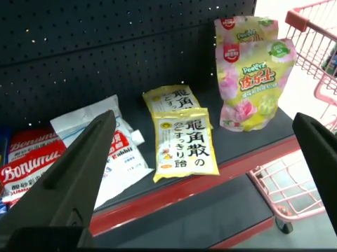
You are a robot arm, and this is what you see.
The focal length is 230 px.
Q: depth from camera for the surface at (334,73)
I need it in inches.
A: 20.1 inches
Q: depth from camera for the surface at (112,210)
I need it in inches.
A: 17.1 inches
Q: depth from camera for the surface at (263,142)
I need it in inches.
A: 20.4 inches
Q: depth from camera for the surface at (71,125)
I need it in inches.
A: 20.0 inches
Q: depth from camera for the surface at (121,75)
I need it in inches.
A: 23.3 inches
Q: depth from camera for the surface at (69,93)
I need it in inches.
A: 22.7 inches
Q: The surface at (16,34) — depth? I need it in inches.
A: 18.4 inches
